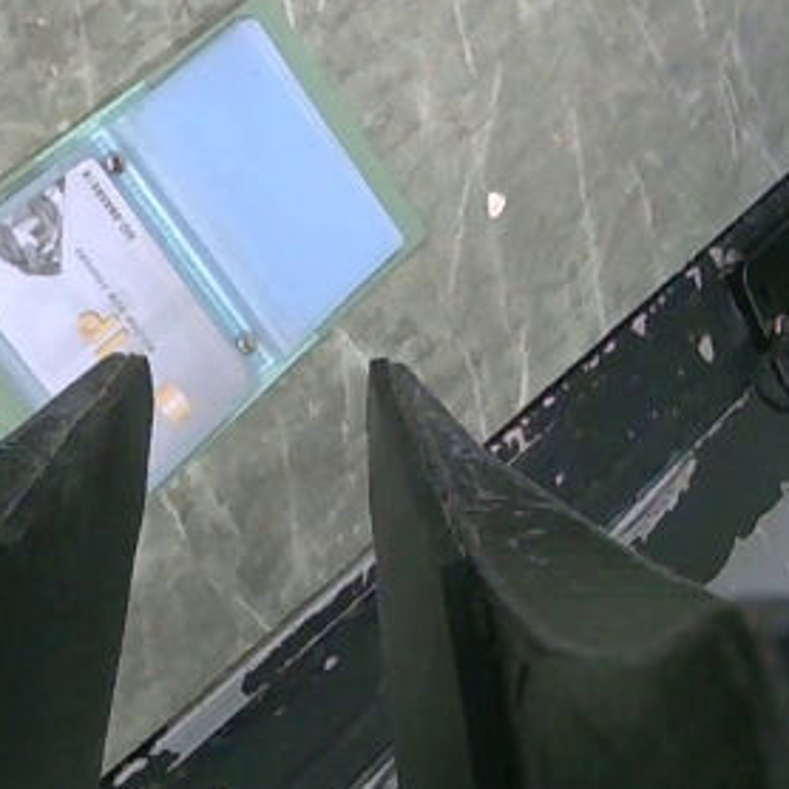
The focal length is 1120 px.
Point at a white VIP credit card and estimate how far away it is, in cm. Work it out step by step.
Pixel: (66, 273)
Edge pixels: (14, 204), (199, 441)
Span in pixels = √((199 - 14)² + (441 - 204)²) = 301 px
True span ≈ 9.1 cm
Distance from the camera = focal length × true span / span in pixels = 1120 × 9.1 / 301 = 33.9 cm
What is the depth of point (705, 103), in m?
0.50
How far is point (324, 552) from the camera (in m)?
0.38
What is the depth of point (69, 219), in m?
0.33
